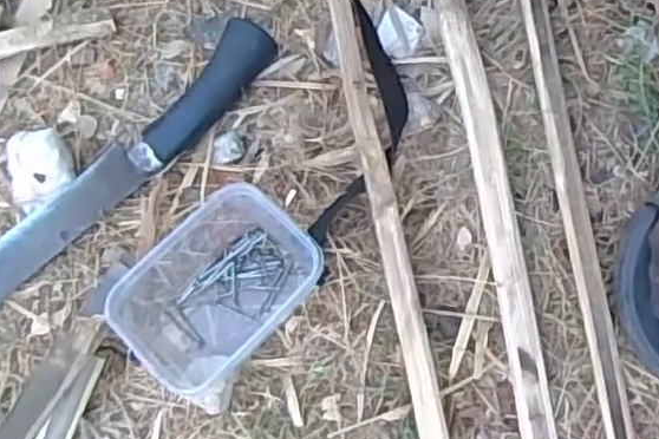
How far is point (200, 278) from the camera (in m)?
0.399
